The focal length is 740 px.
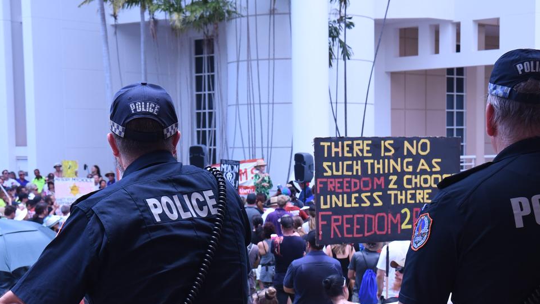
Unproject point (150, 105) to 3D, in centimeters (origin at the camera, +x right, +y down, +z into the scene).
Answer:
(-36, -14, 228)

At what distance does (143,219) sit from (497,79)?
1.10 m

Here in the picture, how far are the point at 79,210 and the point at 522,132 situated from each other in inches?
50.4

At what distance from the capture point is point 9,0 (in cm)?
2719

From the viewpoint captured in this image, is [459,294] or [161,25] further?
[161,25]

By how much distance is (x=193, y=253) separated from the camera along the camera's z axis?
217 centimetres

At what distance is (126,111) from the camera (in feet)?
7.48

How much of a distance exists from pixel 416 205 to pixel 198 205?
609cm

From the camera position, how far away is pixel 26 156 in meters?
27.2

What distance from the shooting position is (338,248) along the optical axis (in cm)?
985

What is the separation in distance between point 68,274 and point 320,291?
6.15 metres

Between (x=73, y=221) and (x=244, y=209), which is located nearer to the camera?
(x=73, y=221)

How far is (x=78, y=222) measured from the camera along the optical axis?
2074 mm

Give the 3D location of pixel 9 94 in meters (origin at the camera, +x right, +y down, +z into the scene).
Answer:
(-9.40, -2.07, 27.19)

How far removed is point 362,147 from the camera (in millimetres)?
7998

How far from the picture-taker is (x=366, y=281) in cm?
818

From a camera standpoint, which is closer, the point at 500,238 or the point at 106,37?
the point at 500,238

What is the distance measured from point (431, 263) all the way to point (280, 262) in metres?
7.77

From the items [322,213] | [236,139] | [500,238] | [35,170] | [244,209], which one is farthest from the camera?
[236,139]

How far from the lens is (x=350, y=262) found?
9.03 meters

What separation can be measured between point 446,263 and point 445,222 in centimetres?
11

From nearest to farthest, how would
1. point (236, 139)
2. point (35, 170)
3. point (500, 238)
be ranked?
1. point (500, 238)
2. point (35, 170)
3. point (236, 139)

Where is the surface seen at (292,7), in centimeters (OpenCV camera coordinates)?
(66, -423, 2174)
